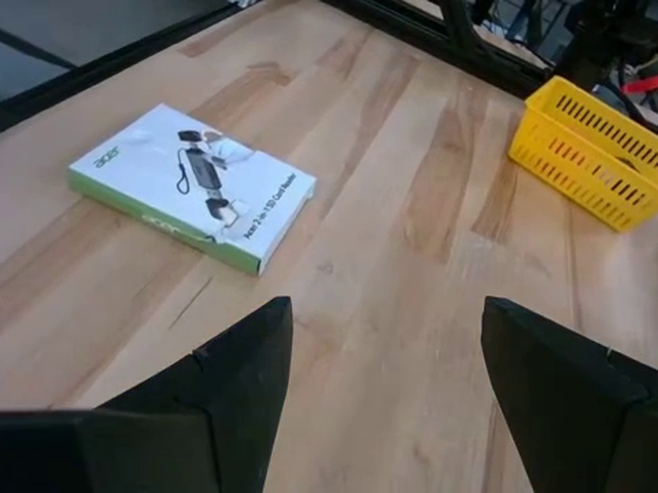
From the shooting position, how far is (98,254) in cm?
23.0

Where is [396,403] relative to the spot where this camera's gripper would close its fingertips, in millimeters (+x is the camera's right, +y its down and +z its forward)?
(17, 60, 111)

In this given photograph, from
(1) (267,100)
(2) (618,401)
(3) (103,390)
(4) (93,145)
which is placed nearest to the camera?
(2) (618,401)

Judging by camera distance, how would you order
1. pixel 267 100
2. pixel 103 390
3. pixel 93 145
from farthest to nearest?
pixel 267 100
pixel 93 145
pixel 103 390

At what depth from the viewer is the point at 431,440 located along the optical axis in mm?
212

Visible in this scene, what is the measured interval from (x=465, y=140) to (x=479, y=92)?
0.378 ft

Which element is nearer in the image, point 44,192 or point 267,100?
point 44,192

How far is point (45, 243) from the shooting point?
22.6cm

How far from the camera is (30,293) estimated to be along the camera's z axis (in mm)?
207

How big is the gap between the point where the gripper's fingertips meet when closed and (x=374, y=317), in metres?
0.144

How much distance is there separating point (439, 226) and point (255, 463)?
26.2 cm

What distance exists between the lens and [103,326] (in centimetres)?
20.7

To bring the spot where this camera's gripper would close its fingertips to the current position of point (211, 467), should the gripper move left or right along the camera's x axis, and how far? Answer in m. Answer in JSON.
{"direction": "left", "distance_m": 0.033}

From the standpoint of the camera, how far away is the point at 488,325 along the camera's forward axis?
0.328 ft

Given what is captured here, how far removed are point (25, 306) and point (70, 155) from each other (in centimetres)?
10.2

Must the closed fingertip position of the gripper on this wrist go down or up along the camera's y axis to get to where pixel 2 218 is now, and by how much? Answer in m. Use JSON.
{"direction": "up", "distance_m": 0.032}

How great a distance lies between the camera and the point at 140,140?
0.268 metres

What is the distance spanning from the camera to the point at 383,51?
488 mm

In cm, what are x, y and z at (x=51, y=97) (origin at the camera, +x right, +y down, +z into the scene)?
(-17.7, -9.5, 29.2)

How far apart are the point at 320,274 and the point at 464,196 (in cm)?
15.7

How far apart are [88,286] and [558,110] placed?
1.485ft

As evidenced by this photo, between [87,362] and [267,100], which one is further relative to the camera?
[267,100]

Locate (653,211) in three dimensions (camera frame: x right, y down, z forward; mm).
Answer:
(269, -29, 351)

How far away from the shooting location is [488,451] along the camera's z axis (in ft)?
0.710

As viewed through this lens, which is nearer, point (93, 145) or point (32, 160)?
point (32, 160)

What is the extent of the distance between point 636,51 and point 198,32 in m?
0.440

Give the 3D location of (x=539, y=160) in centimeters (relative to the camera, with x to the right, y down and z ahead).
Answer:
(19.2, -7.8, 39.3)
